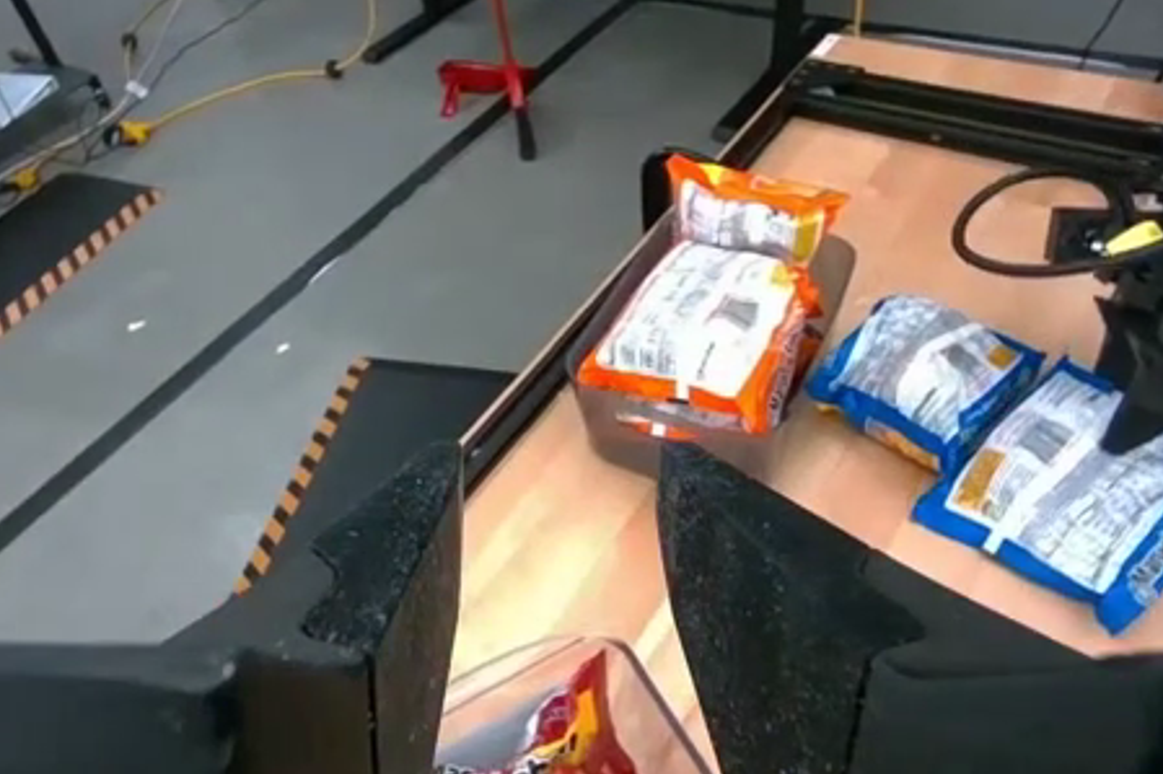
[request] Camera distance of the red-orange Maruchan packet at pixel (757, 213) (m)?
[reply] Roughly 0.544 m.
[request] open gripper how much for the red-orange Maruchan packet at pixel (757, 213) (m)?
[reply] Roughly 0.050 m.
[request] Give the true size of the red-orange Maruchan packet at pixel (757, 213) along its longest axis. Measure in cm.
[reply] Roughly 10.0 cm.
